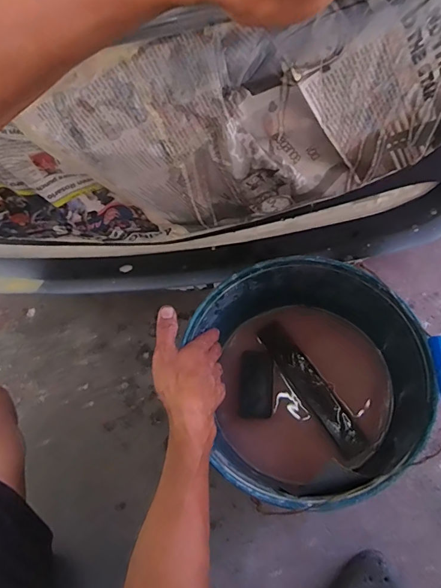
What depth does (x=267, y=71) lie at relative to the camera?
328mm

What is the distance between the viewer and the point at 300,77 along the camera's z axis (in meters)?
0.334

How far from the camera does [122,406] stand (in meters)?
0.854

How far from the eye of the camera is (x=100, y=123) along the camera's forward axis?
0.342 meters

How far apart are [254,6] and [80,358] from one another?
0.801m

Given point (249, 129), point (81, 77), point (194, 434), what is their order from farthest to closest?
point (194, 434) → point (249, 129) → point (81, 77)

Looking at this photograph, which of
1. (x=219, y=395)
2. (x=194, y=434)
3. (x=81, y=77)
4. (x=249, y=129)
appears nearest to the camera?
(x=81, y=77)

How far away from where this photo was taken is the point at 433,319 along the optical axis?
0.806 meters

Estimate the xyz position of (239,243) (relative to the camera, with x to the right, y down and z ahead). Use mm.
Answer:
(32, -85, 691)

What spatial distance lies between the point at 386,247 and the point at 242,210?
11.19 inches

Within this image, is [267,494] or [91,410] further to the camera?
[91,410]

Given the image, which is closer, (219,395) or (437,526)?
(219,395)

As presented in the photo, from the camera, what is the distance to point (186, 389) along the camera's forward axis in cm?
45.6

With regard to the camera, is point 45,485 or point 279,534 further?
point 45,485

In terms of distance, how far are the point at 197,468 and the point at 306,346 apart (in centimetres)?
29.2

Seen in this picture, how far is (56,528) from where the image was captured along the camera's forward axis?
78.5 cm

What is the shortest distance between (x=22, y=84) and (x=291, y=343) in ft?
1.736

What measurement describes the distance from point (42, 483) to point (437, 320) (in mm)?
859

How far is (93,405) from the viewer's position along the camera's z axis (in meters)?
0.862

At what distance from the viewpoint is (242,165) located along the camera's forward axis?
394mm

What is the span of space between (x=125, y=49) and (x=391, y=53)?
214mm

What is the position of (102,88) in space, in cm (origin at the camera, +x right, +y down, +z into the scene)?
(-9.1, -16.0, 31.8)

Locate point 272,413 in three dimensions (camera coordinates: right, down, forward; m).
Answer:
(0.080, 0.184, 0.624)
